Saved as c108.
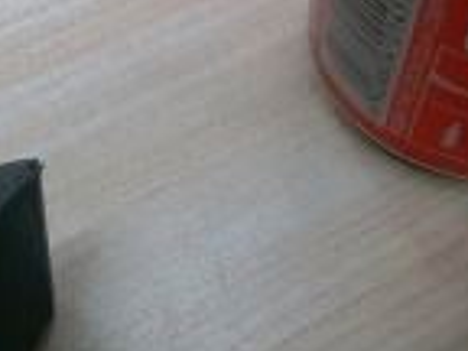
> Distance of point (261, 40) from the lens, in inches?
5.0 inches
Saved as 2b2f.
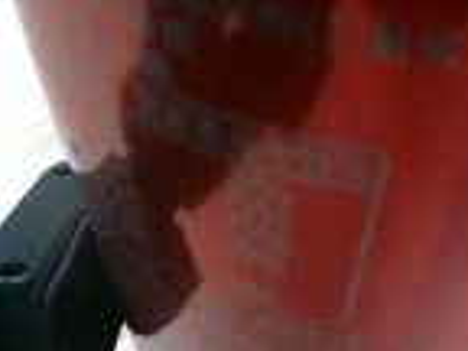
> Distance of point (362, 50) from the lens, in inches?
1.5 inches
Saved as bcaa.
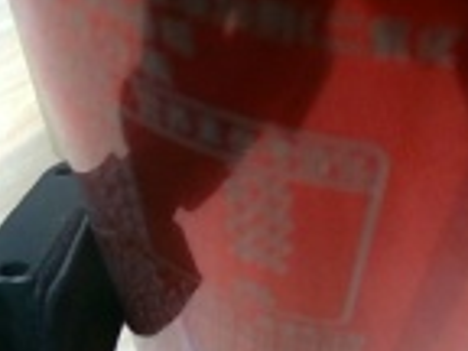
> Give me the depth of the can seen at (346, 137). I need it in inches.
1.7 inches
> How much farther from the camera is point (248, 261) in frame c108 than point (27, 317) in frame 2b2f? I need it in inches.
1.4 inches
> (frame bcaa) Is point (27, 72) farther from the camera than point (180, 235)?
yes
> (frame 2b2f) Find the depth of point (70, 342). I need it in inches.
3.1 inches
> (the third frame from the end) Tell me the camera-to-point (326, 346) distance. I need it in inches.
4.0 inches
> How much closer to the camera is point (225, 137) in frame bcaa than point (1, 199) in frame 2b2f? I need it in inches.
6.3 inches
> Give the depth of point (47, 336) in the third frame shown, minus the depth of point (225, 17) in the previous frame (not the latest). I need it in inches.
1.4 inches
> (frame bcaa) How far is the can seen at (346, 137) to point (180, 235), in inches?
0.8 inches
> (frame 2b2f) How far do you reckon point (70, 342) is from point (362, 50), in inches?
2.1 inches
